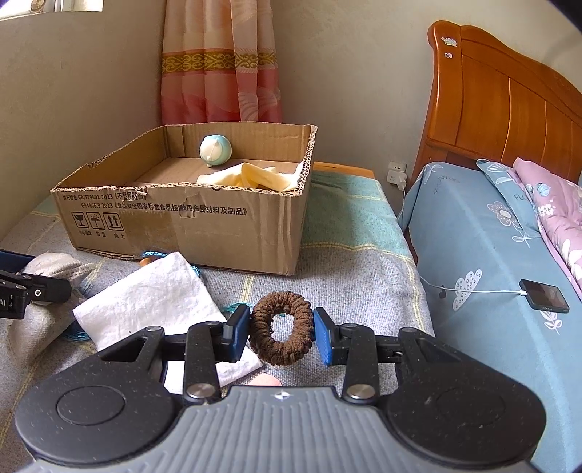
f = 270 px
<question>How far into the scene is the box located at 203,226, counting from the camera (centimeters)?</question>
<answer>19.7 centimeters</answer>
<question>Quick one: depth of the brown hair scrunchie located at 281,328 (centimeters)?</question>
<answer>19.0 centimeters</answer>
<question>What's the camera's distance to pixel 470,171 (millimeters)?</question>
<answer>825 millimeters</answer>
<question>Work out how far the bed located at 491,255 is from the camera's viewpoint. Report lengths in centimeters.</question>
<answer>46.4 centimeters</answer>
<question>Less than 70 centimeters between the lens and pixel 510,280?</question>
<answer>yes</answer>
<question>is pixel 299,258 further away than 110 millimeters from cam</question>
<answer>yes</answer>
